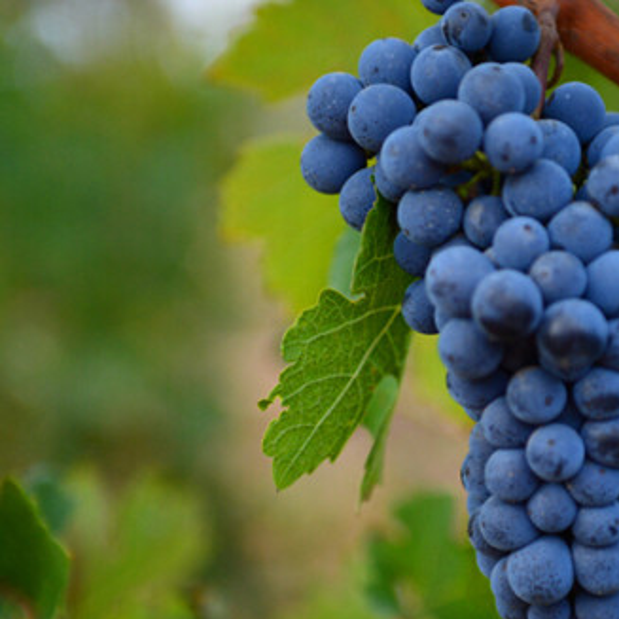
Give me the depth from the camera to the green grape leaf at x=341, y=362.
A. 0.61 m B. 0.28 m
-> B
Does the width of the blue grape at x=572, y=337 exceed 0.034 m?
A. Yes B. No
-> B
